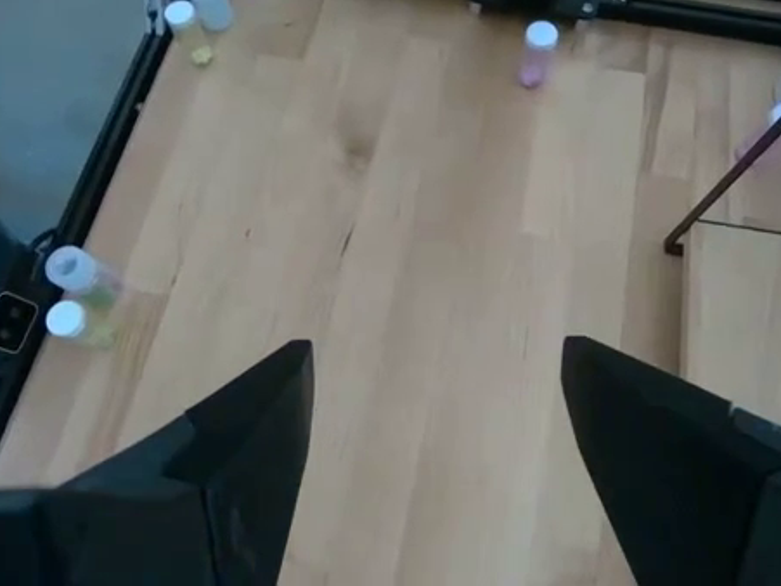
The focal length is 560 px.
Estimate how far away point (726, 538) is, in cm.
6.5
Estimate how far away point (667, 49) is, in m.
0.546
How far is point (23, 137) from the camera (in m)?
1.567
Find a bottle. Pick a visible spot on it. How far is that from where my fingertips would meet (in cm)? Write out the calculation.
Where the fingertips would meet: at (441, 366), depth ≈ 10.9 cm
Bottle: at (179, 13), depth ≈ 51.6 cm
Ahead = object depth − fingertip depth = 51.6 − 10.9 = 40.7 cm
Right of the fingertips ≈ -20.3 cm
Down from the fingertips ≈ -25.7 cm
Total distance = √(ahead² + right² + down²) = √(40.7² + (-20.3)² + (-25.7)²) = 52.2 cm
